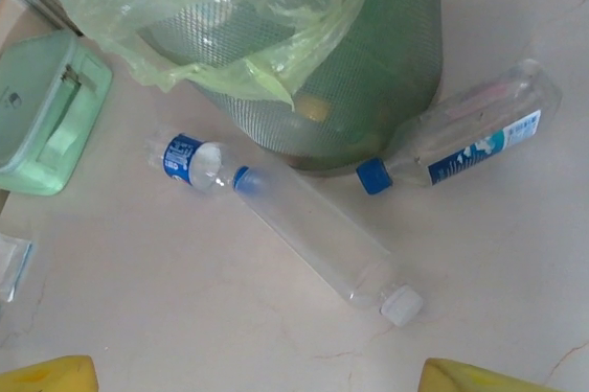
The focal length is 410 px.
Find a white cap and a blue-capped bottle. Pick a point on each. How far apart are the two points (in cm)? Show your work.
White cap: at (404, 303), depth ≈ 31.9 cm
Blue-capped bottle: at (476, 124), depth ≈ 32.9 cm
Gap across the image ≈ 15.5 cm
Depth gap = 32.9 - 31.9 = 1.0 cm
Total distance = √(gap across the image² + depth gap²) = √(15.5² + 1.0²) = 15.5 cm
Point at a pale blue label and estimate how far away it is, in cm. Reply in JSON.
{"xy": [524, 128], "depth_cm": 32.7}
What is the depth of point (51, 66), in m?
0.632
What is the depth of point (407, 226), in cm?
37.6
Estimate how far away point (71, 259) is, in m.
0.589
